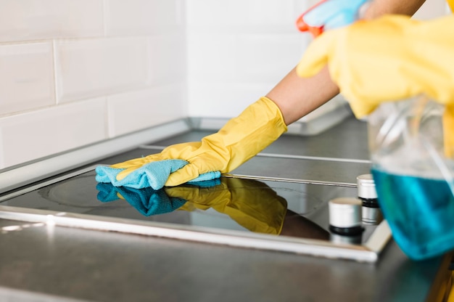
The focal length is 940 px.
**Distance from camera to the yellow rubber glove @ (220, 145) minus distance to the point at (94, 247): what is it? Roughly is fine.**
~0.31 metres

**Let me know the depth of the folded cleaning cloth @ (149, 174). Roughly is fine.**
~1.30 metres

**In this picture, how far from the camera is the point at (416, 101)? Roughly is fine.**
~1.01 metres

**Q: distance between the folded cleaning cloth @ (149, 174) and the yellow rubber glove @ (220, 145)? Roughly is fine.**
~0.15 metres

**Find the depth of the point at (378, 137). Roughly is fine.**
~1.03 metres

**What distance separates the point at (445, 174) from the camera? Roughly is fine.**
~1.01 metres

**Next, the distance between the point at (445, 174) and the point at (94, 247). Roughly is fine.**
~0.41 metres

